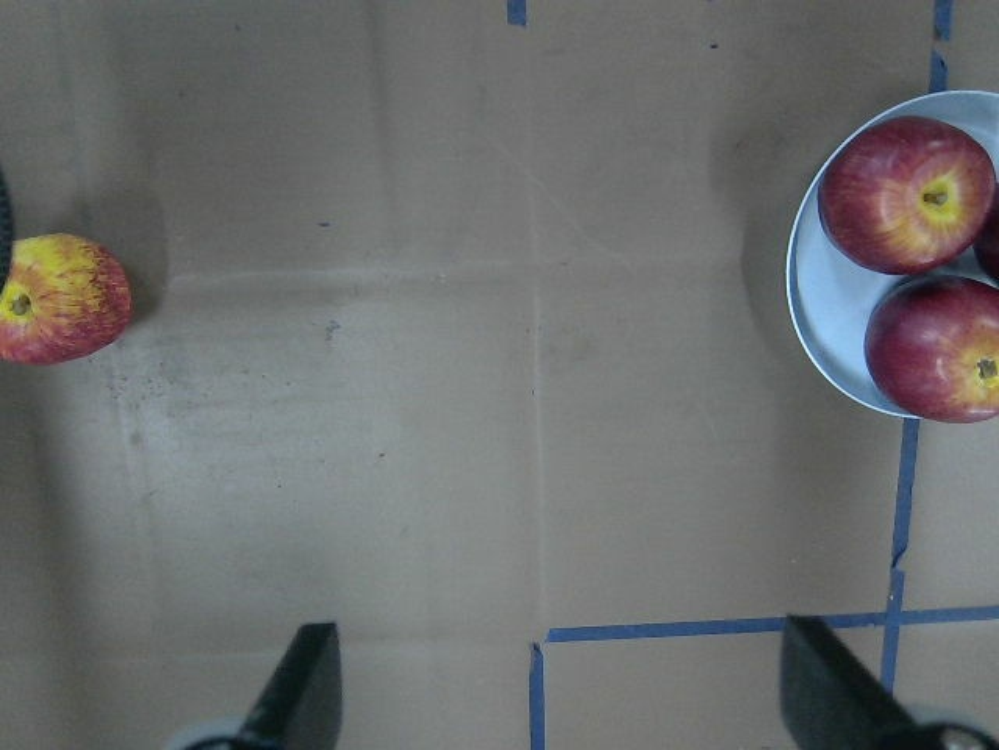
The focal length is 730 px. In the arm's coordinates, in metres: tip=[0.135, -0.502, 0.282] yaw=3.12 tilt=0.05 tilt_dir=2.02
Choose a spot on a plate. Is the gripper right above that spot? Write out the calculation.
Plate: at (834, 296)
Where the gripper would land: (515, 404)
Error right in the picture ≈ 0.187 m
Error up in the picture ≈ 0.061 m
Picture right, in the arm's axes = (cos(yaw), sin(yaw)) = (cos(3.12), sin(3.12)) = (-1.000, 0.022)
Picture up, in the arm's axes = (-sin(yaw), cos(yaw)) = (-0.022, -1.000)
Move = error right × picture right + error up × picture up = 0.187 × (-1.000, 0.022) + 0.061 × (-0.022, -1.000) = (-0.188, -0.057) m
Target = tip + move = (0.135, -0.502) + (-0.188, -0.057) = (-0.053, -0.559) m
Length of the move = √((-0.188)² + (-0.057)²) = 0.196 m
Lined up (within 0.02 m)? 0.196 ≥ 0.02, so no
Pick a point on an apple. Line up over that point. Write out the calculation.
Apple: at (907, 191)
Where the gripper would land: (515, 404)
Error right in the picture ≈ 0.189 m
Error up in the picture ≈ 0.113 m
Picture right, in the arm's axes = (cos(yaw), sin(yaw)) = (cos(3.12), sin(3.12)) = (-1.000, 0.022)
Picture up, in the arm's axes = (-sin(yaw), cos(yaw)) = (-0.022, -1.000)
Move = error right × picture right + error up × picture up = 0.189 × (-1.000, 0.022) + 0.113 × (-0.022, -1.000) = (-0.191, -0.109) m
Target = tip + move = (0.135, -0.502) + (-0.191, -0.109) = (-0.056, -0.611) m
Length of the move = √((-0.191)² + (-0.109)²) = 0.220 m
Lined up already (within 0.02 m)? 0.220 ≥ 0.02, so no
